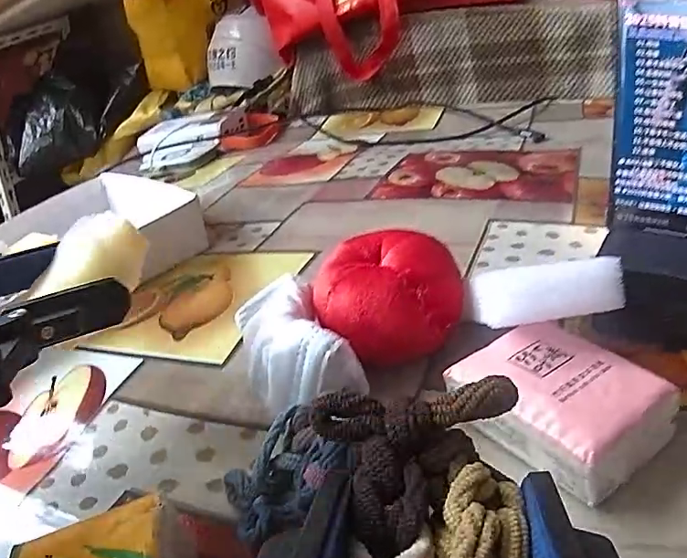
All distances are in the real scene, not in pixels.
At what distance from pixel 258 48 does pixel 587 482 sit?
977mm

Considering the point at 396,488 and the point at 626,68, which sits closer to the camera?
the point at 396,488

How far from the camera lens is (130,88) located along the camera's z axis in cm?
107.9

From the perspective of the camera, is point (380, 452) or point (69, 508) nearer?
point (380, 452)

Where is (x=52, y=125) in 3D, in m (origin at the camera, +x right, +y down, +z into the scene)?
(-0.638, -0.341, 1.076)

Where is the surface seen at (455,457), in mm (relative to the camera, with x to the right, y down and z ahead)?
(23, 38, 114)

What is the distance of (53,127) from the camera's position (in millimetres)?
1076

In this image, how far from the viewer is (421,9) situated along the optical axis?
72.6 cm

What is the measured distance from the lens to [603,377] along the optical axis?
17.4cm

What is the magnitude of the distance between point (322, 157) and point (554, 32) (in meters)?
0.363

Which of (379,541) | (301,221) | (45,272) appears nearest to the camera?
(379,541)

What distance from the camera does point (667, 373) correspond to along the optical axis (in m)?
0.208

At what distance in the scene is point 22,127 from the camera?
1116 mm

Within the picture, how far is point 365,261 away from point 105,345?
0.596 ft

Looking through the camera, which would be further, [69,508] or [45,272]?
[45,272]

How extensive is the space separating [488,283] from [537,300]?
0.072 feet

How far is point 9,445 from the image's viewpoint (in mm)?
260

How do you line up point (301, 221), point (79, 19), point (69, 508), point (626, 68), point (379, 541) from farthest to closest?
point (79, 19) → point (301, 221) → point (626, 68) → point (69, 508) → point (379, 541)

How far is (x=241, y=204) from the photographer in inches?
19.67

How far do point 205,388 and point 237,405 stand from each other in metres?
0.026

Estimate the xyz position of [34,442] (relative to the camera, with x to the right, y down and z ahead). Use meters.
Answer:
(-0.167, 0.079, 0.258)

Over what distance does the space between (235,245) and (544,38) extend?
0.513 m

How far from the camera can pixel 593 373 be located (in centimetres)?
17.7
